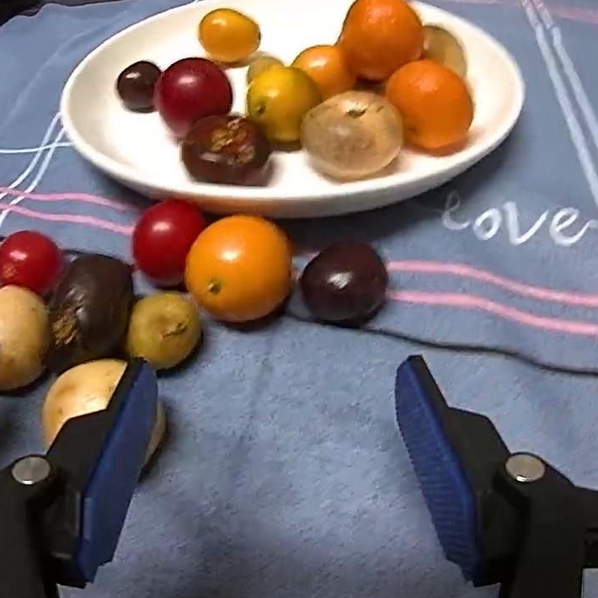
If you removed whichever of the dark plum or the pale fruit located at x=81, y=392 is further left in the image, which would remain?
Answer:
The dark plum.
If motion from the dark plum's position to the pale fruit located at x=81, y=392's position continued one more equal step, would it end up to the right or left of the pale fruit located at x=81, y=392?
Answer:
Left.
If you index the photo as a matrix with rows counted from the top, does the dark plum sit in an earlier row than the pale fruit located at x=81, y=392?
Answer:
Yes.
